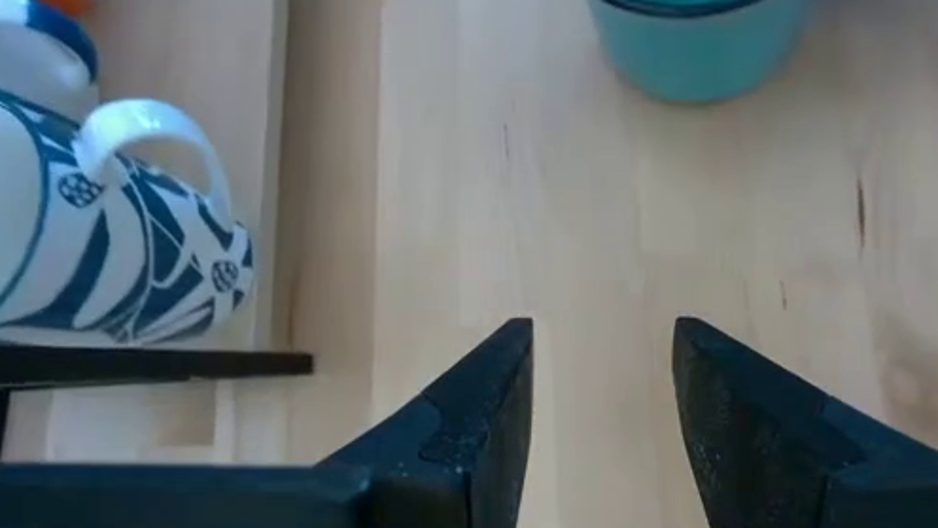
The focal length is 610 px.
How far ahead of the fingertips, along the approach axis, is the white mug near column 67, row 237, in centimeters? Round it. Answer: 8
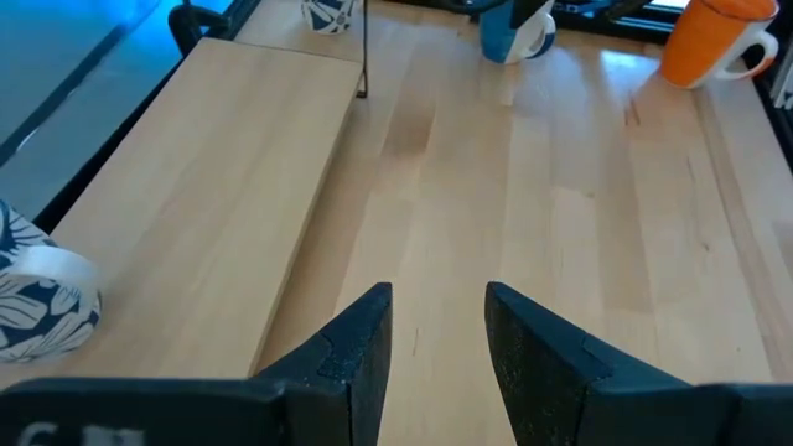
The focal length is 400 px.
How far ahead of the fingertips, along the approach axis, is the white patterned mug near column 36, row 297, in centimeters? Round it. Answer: 10
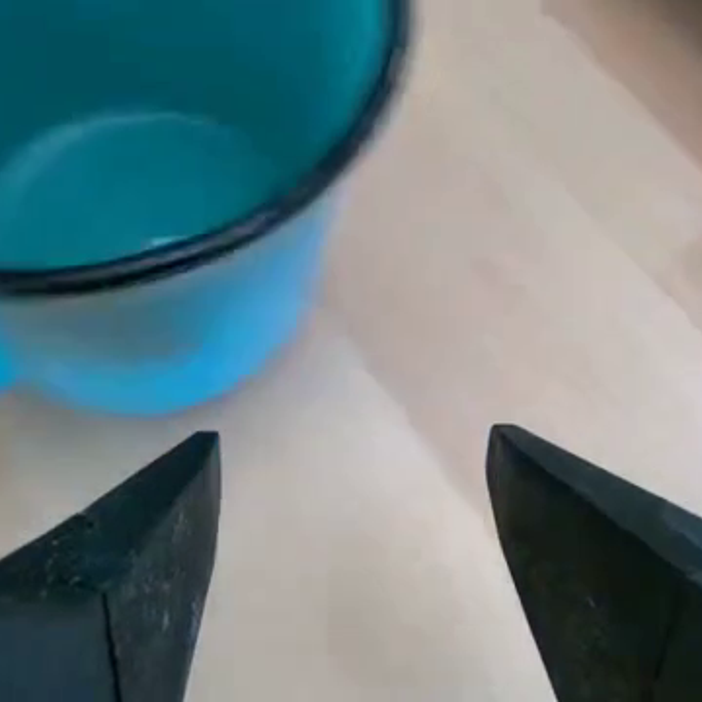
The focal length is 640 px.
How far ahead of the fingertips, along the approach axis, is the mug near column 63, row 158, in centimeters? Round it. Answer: 10
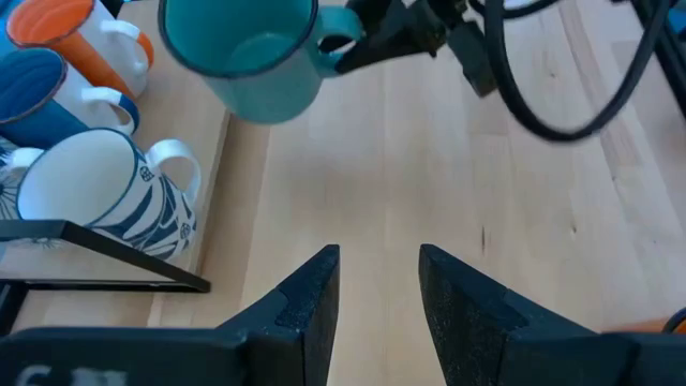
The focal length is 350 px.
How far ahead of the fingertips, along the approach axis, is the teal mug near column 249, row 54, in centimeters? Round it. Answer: 20
